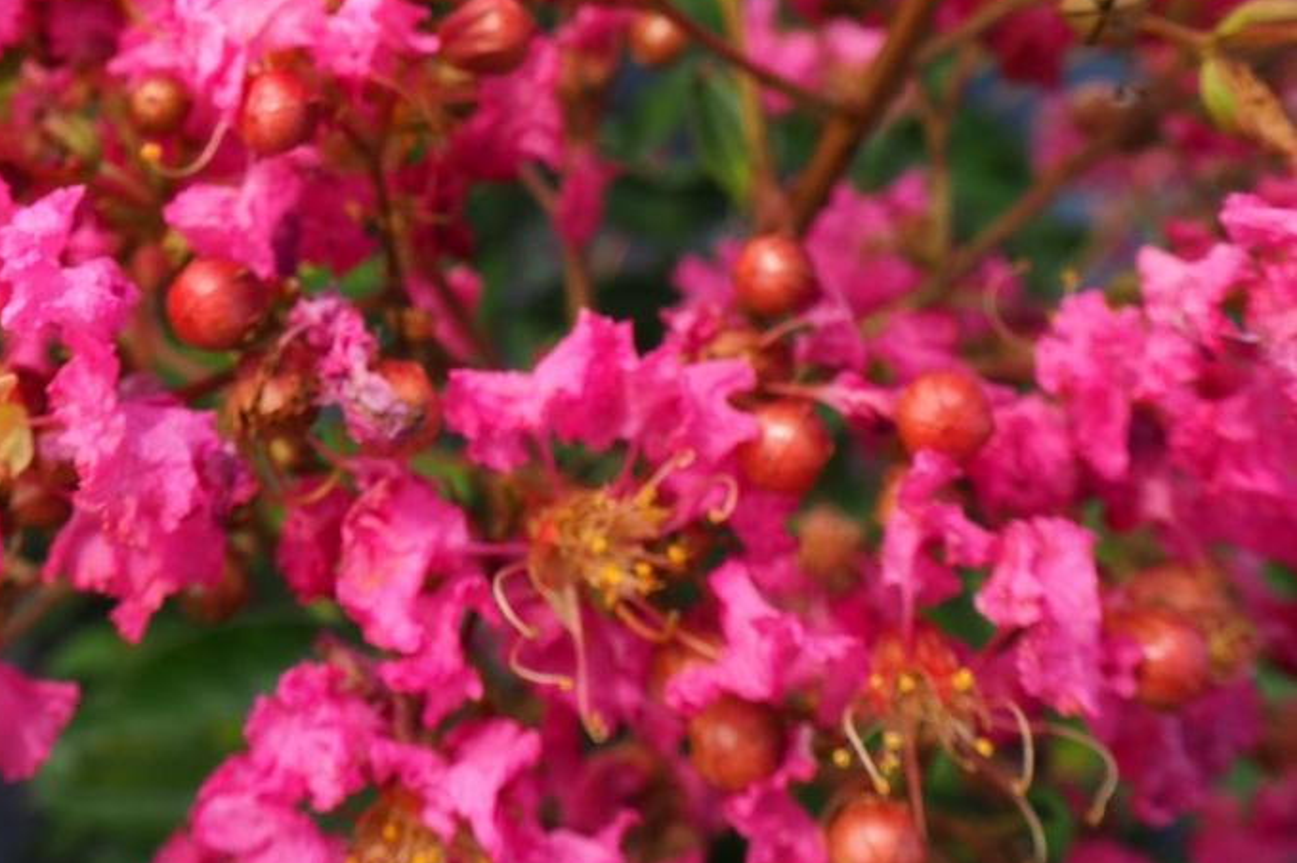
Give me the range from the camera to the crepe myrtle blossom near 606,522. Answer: Around 0.166 m.
